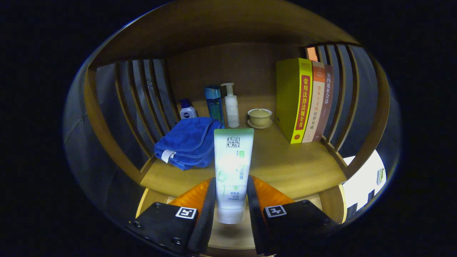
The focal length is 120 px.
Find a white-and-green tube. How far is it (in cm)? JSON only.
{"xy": [232, 171], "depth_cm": 11.5}
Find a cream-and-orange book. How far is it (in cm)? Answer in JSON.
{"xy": [315, 103], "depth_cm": 25.0}
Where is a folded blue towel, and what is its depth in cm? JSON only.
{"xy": [187, 142], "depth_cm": 29.6}
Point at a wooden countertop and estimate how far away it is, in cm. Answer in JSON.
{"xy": [285, 167], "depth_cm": 26.1}
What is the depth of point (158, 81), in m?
0.345
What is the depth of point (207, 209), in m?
0.069
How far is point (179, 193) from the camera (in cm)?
22.3
